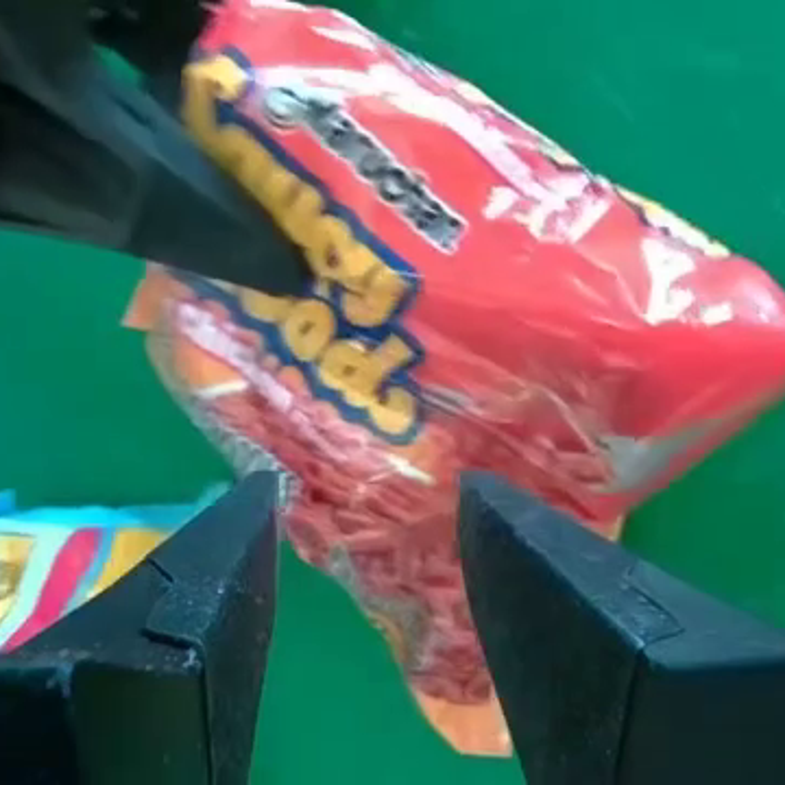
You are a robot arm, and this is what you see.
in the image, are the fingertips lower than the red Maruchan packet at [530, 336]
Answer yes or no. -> Yes.
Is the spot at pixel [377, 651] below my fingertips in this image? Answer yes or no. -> Yes.
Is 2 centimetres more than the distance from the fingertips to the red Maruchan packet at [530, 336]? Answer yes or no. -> No.
